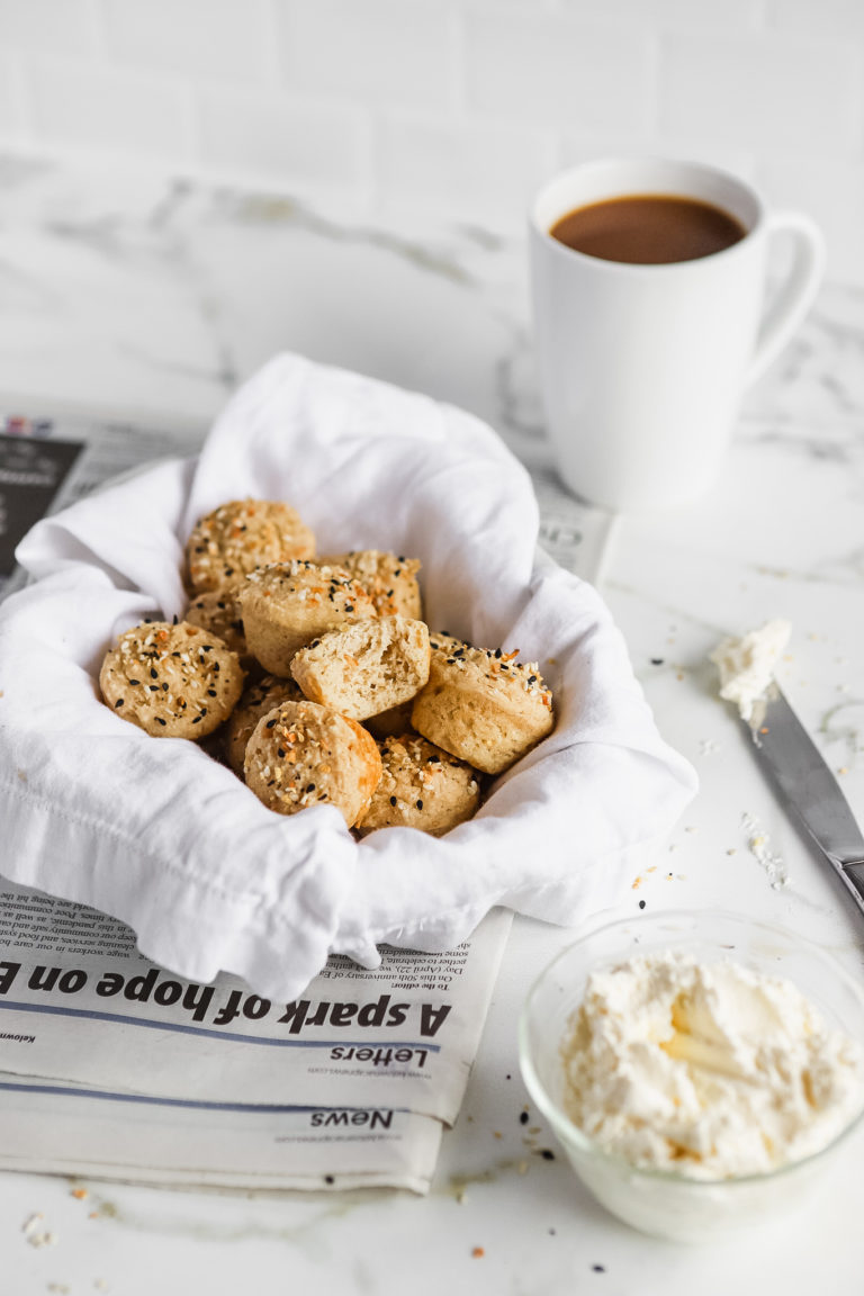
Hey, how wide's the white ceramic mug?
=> Approximately 0.079 meters.
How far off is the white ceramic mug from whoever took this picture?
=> Approximately 0.642 meters.
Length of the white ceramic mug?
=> Approximately 0.116 meters.
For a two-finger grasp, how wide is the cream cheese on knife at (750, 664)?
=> Approximately 0.020 meters.
